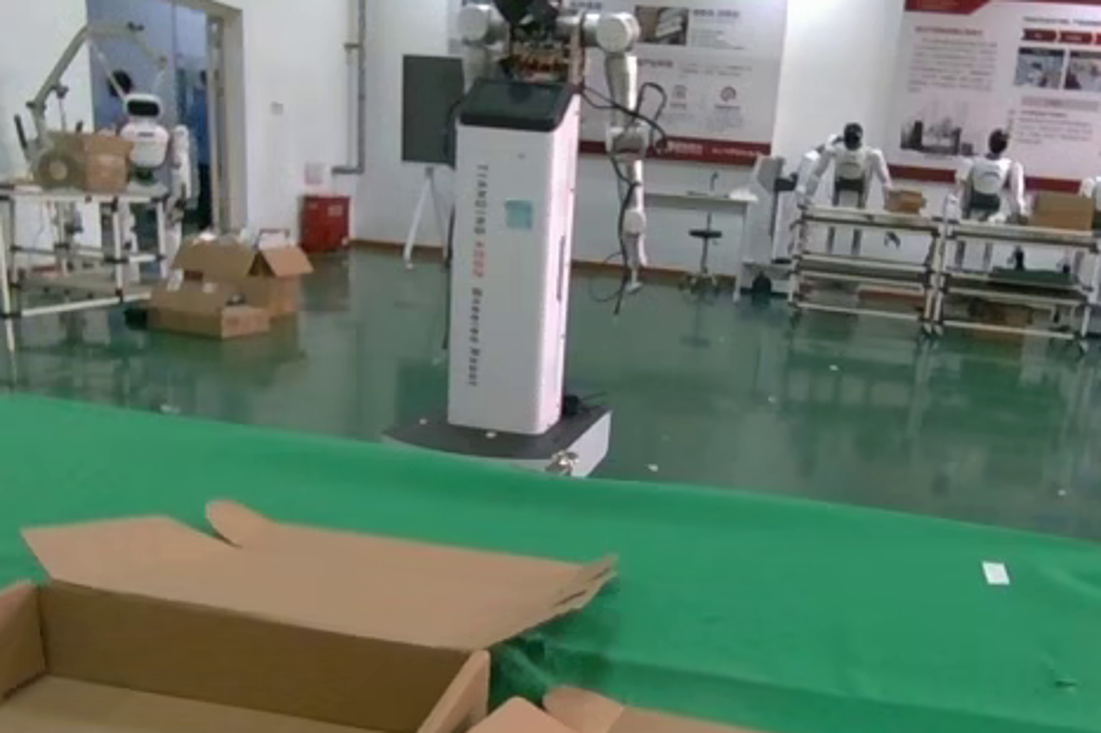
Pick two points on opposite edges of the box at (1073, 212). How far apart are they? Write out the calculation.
True size ≈ 34.9 cm
Edge pixels: (1034, 208), (1095, 215)
Size in the image = √((1095 - 1034)² + (215 - 208)²) = 61 px
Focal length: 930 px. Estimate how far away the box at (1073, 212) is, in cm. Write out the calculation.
Depth = focal length · true size / size in the image = 930 · 34.9 / 61 = 532.1 cm
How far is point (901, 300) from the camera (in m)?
6.014
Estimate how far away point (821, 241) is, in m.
5.945
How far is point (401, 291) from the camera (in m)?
5.997
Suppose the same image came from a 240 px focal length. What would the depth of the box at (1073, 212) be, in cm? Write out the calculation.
Depth = focal length · true size / size in the image = 240 · 34.9 / 61 = 137.3 cm
